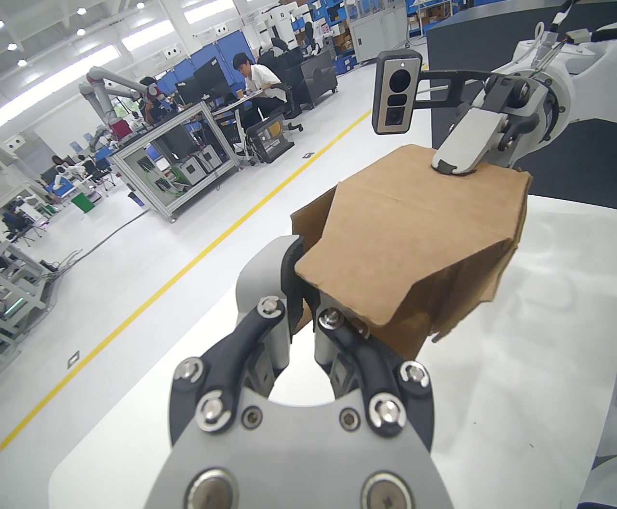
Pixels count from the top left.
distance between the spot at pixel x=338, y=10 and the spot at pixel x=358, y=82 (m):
3.237
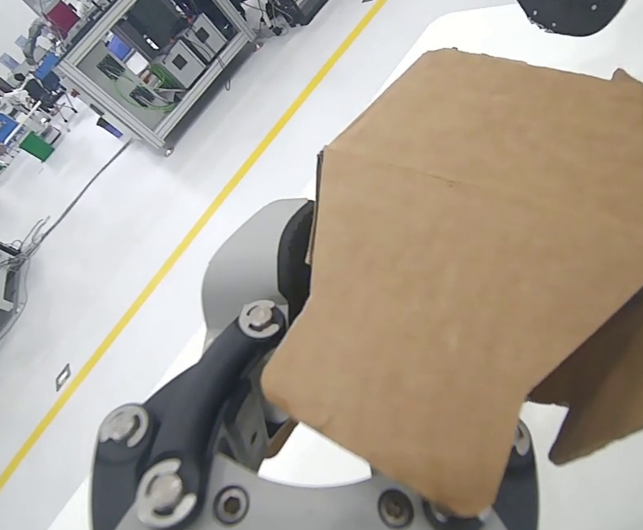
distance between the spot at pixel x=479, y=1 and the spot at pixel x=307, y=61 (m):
1.013
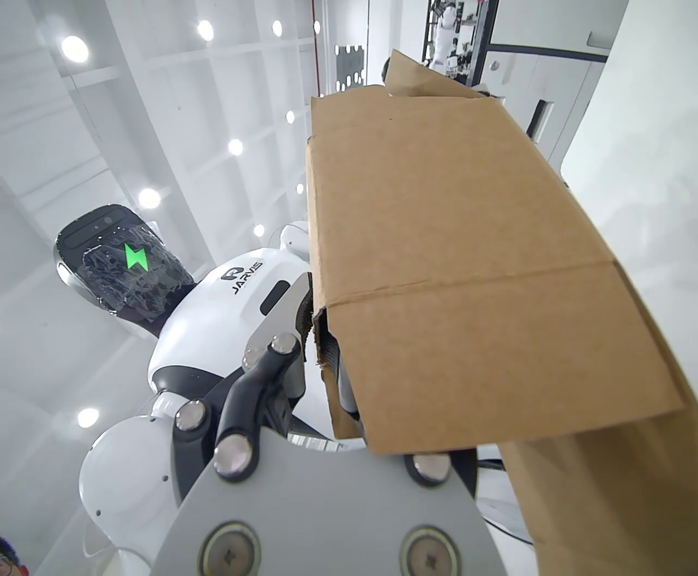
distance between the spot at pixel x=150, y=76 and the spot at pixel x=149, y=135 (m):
0.713
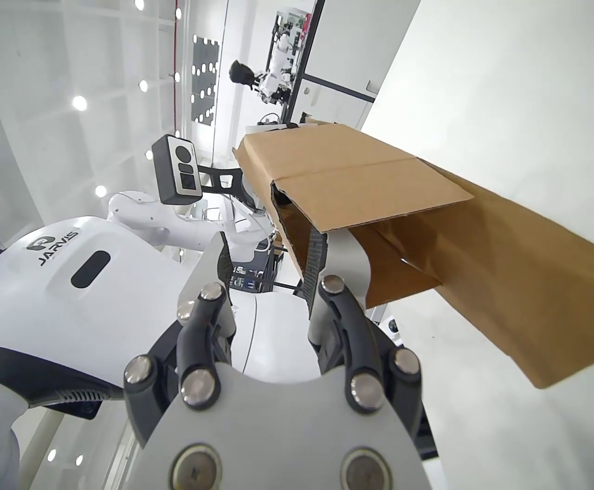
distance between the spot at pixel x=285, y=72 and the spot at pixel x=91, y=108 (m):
4.416
